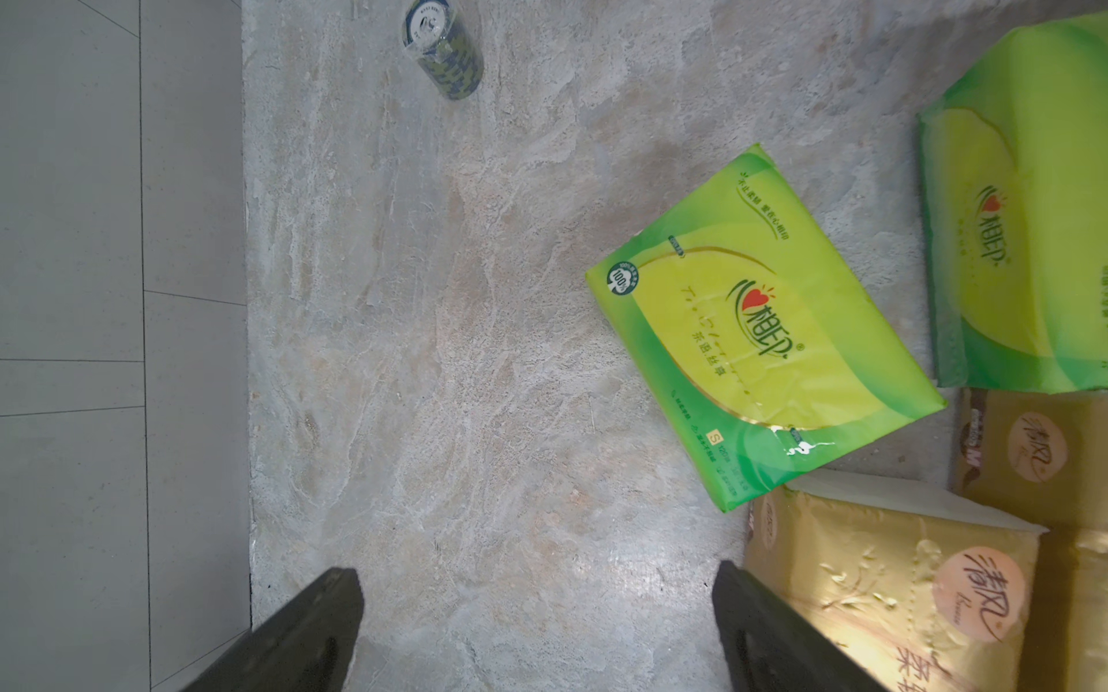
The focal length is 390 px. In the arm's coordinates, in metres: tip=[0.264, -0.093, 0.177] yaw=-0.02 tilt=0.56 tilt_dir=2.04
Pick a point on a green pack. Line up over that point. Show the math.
Green pack: at (782, 376)
Where the gripper would land: (612, 446)
Gap right in the image ≈ 0.080 m
Gap up in the image ≈ 0.045 m
Image right, in the arm's axes = (cos(yaw), sin(yaw)) = (cos(-0.02), sin(-0.02)) = (1.000, -0.020)
Image up, in the arm's axes = (-sin(yaw), cos(yaw)) = (0.020, 1.000)
Move = gap right * image right + gap up * image up = 0.080 * (1.000, -0.020) + 0.045 * (0.020, 1.000) = (0.081, 0.043) m
Target = tip + move = (0.264, -0.093) + (0.081, 0.043) = (0.345, -0.050) m
Length of the move = sqrt(0.081^2 + 0.043^2) = 0.092 m
Lined up before moving (within 0.02 m)? 0.092 >= 0.02, so no
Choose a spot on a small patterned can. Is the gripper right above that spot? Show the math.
Small patterned can: at (440, 44)
Where the gripper would land: (612, 446)
Gap right in the image ≈ -0.101 m
Gap up in the image ≈ 0.240 m
Image right, in the arm's axes = (cos(yaw), sin(yaw)) = (cos(-0.02), sin(-0.02)) = (1.000, -0.020)
Image up, in the arm's axes = (-sin(yaw), cos(yaw)) = (0.020, 1.000)
Move = gap right * image right + gap up * image up = -0.101 * (1.000, -0.020) + 0.240 * (0.020, 1.000) = (-0.096, 0.242) m
Target = tip + move = (0.264, -0.093) + (-0.096, 0.242) = (0.168, 0.149) m
Length of the move = sqrt((-0.096)^2 + 0.242^2) = 0.260 m
Lined up (within 0.02 m)? 0.260 >= 0.02, so no
